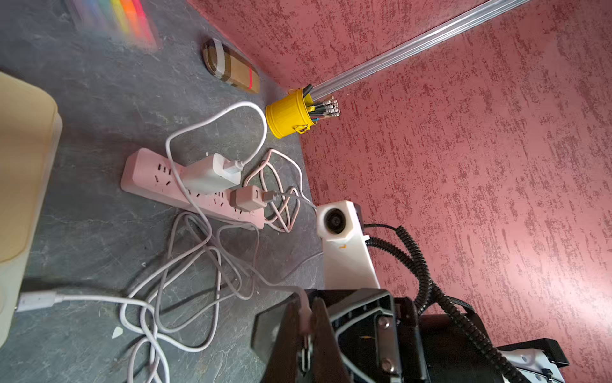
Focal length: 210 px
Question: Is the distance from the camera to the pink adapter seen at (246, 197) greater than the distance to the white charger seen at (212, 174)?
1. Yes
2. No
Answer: 1. Yes

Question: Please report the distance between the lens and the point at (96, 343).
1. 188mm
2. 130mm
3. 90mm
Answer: 1. 188mm

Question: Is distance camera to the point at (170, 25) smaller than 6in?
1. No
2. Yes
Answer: 1. No

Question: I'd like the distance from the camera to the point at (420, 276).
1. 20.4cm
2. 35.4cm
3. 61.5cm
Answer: 1. 20.4cm

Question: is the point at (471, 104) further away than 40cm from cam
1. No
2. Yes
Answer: 2. Yes

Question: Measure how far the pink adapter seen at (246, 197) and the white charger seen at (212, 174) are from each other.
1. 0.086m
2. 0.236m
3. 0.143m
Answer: 1. 0.086m

